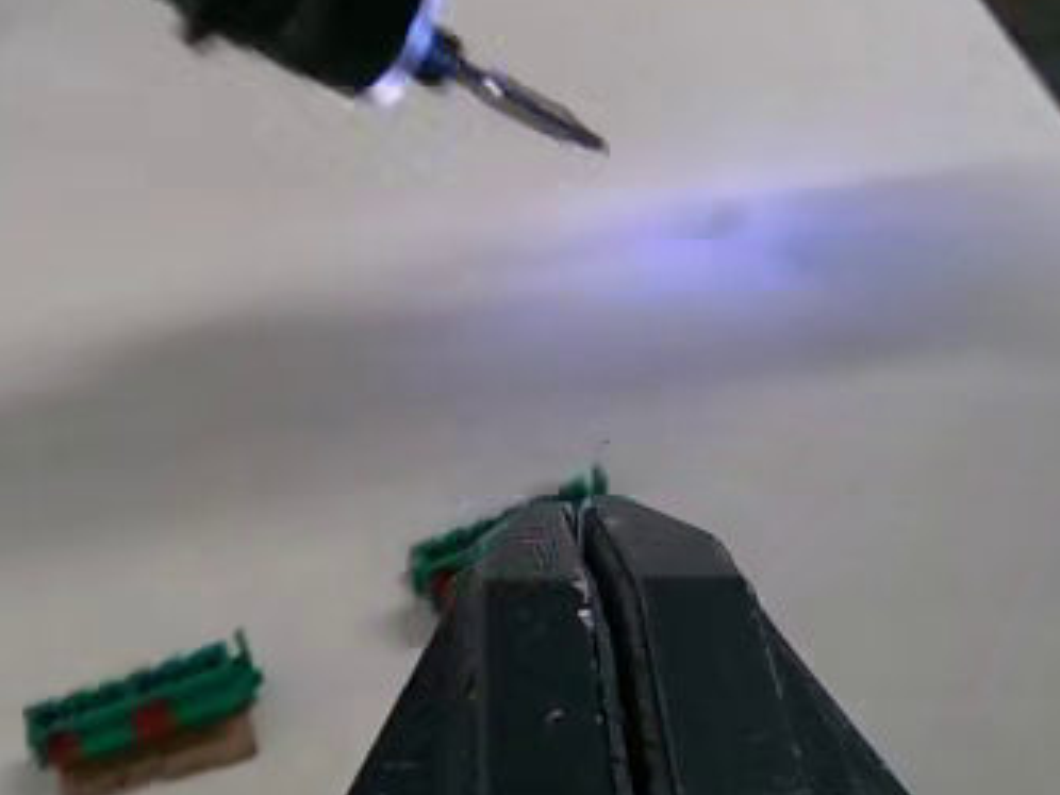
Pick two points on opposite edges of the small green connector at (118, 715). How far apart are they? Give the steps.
Actual span ≈ 4.7 cm
Endpoints: (28, 747), (254, 668)
Span in the image = sqrt((254 - 28)^2 + (747 - 668)^2) = 239 px
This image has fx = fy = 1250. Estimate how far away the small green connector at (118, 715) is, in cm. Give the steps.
Distance = focal length * actual span / span in the image = 1250 * 4.7 / 239 = 24.6 cm
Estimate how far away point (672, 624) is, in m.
0.07
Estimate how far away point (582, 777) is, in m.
0.07
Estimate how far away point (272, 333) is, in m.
0.35
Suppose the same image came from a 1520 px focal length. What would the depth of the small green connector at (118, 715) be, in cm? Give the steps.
Distance = focal length * actual span / span in the image = 1520 * 4.7 / 239 = 29.9 cm
